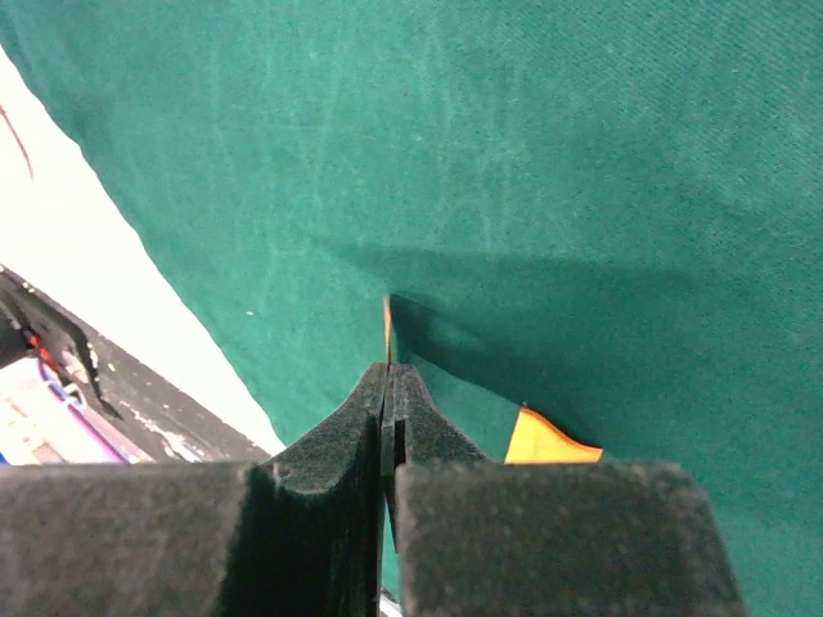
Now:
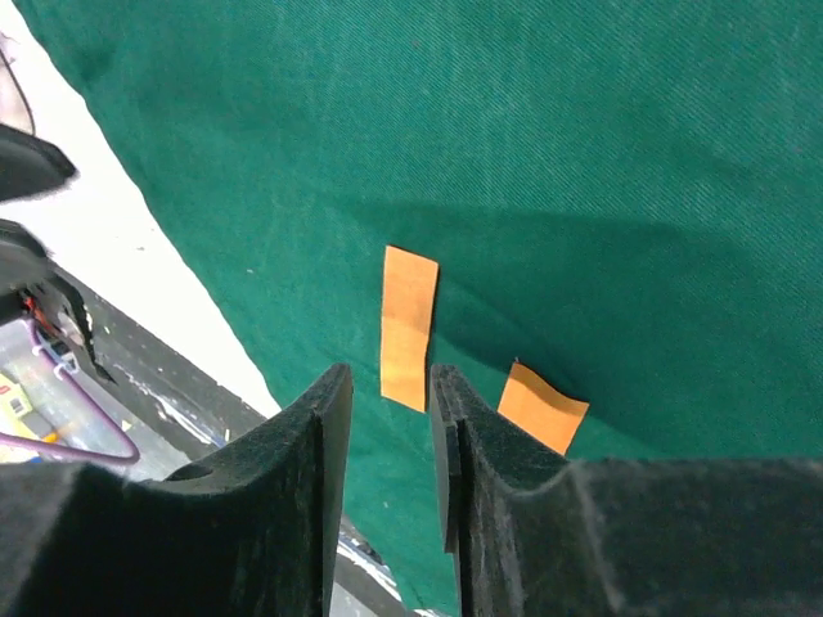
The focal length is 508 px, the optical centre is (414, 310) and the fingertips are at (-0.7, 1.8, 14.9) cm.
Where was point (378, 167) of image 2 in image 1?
[373, 212]
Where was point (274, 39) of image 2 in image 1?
[263, 87]
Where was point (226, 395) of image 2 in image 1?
[232, 432]
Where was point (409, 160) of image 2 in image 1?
[405, 205]
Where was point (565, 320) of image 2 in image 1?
[573, 365]
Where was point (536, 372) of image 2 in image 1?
[545, 416]
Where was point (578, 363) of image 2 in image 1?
[589, 409]
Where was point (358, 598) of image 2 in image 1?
out of view
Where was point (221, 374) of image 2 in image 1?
[225, 413]
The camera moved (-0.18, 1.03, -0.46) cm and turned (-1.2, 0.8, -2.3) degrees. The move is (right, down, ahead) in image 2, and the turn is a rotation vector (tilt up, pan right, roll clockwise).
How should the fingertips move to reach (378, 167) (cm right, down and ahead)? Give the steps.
In image 1: (373, 212)
Lens distortion: small
Without the rotation = (373, 212) rotated by (1.2, -0.8, 2.3) degrees = (370, 199)
Disparity in y = 199 - 167 = 32 px
Pixels from centre = 199 - 310 = -111 px
Depth = (focal length * move down - pixels from centre * move ahead) / disparity = (508 * 1.03 - (-111) * (-0.46)) / 32 = (523.24 - 51.06) / 32 = 472.18 / 32 = 14.8 cm
Right of the camera = (x - centre x) * depth / focal length = (378 - 414) * 14.8 / 508 = -1.0 cm
Down from the camera = (y - centre y) * depth / focal length = (167 - 310) * 14.8 / 508 = -4.2 cm
Offset = (right, down, depth) - fingertips = (-1.0, -4.2, 14.8) - (-0.7, 1.8, 14.9) = (-0.3, -6.0, -0.1) cm
Between the fingers? no
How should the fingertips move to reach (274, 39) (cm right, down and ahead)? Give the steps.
In image 1: (263, 87)
Lens distortion: small
Without the rotation = (263, 87) rotated by (1.2, -0.8, 2.3) degrees = (263, 67)
Disparity in y = 67 - 39 = 28 px
Pixels from centre = 67 - 310 = -243 px
Depth = (focal length * move down - pixels from centre * move ahead) / disparity = (508 * 1.03 - (-243) * (-0.46)) / 28 = (523.24 - 111.78) / 28 = 411.46 / 28 = 14.7 cm
Right of the camera ≈ -4.1 cm
Down from the camera ≈ -8.0 cm
Offset = (right, down, depth) - fingertips = (-4.1, -8.0, 14.7) - (-0.7, 1.8, 14.9) = (-3.4, -9.8, -0.2) cm
Between the fingers? no
